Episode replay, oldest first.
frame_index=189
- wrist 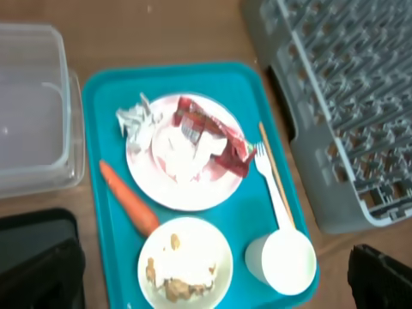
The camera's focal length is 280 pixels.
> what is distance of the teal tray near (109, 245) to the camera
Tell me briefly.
That's 376 millimeters.
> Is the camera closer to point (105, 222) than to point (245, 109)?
Yes.
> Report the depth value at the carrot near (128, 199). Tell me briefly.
It's roughly 383 millimeters from the lens.
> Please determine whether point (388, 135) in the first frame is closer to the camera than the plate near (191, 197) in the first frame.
No.
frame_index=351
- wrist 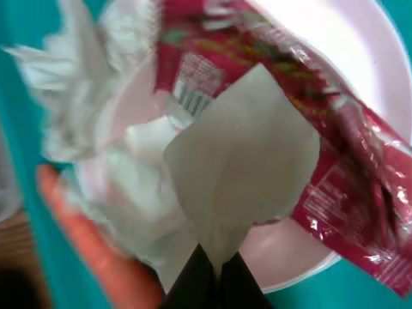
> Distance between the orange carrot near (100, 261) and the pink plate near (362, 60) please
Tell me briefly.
Around 186 millimeters.
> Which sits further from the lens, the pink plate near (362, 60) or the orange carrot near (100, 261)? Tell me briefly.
I think the orange carrot.
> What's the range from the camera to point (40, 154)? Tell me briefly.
The depth is 191 millimeters.
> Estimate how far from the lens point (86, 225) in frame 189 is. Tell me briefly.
I'd estimate 384 millimeters.
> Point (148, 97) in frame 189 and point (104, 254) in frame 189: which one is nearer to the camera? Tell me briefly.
Point (104, 254) in frame 189, by the look of it.
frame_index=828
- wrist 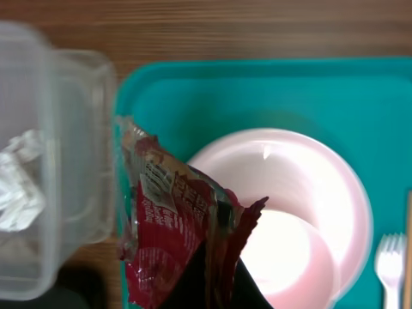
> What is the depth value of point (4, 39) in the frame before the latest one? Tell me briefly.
Maybe 188 millimeters.
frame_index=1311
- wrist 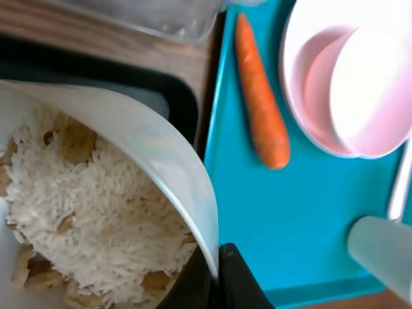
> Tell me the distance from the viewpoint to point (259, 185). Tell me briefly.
Roughly 264 millimeters from the viewpoint.
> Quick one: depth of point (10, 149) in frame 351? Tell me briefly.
It's 183 millimeters away.
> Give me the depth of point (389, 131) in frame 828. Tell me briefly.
Depth: 250 millimeters.
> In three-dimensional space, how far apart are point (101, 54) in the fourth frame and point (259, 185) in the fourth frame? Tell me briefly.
Looks like 172 millimeters.
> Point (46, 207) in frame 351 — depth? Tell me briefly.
The camera is 189 millimeters from point (46, 207) in frame 351.
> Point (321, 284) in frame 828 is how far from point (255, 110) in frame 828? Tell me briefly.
I get 175 millimeters.
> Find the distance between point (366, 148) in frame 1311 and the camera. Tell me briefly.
About 258 millimeters.
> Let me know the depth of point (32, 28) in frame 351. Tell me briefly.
188 millimeters.
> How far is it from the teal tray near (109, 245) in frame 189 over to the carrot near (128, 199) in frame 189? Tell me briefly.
Just about 64 millimeters.
